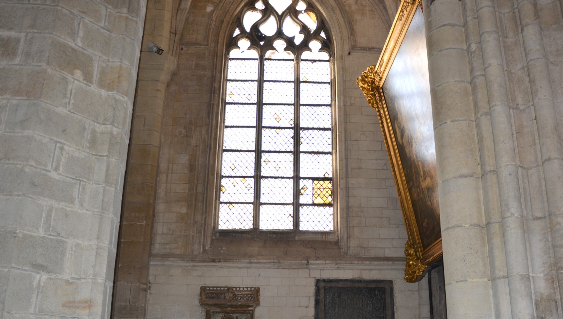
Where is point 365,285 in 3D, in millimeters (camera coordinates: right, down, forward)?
(1231, 1861, 8590)

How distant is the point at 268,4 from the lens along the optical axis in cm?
1067

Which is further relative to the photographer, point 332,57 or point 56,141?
point 332,57

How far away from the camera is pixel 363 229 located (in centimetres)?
892

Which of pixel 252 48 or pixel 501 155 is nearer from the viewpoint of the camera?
pixel 501 155

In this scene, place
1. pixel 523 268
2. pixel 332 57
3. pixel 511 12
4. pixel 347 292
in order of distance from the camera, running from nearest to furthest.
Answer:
pixel 523 268 → pixel 511 12 → pixel 347 292 → pixel 332 57

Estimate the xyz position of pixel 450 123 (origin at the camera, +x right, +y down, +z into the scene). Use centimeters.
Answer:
(112, -24, 386)

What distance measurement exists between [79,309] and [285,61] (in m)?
7.52

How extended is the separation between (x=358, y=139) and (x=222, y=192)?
92.2 inches

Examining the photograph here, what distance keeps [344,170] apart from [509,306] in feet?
19.6

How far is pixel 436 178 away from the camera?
643cm

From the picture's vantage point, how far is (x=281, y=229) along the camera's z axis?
917 centimetres

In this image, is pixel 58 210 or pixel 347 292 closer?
pixel 58 210

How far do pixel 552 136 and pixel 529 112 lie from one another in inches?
9.2

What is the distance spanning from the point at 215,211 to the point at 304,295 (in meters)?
1.92

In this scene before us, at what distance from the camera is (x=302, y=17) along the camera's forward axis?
10720 millimetres

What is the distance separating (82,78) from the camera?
386 cm

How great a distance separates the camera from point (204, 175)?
9.19 meters

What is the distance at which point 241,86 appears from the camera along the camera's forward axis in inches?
399

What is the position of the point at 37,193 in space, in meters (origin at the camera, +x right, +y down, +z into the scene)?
(-1.42, 0.20, 3.45)

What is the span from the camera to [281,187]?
948cm

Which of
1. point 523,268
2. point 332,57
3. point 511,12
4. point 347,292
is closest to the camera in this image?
point 523,268

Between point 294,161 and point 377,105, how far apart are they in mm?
2114
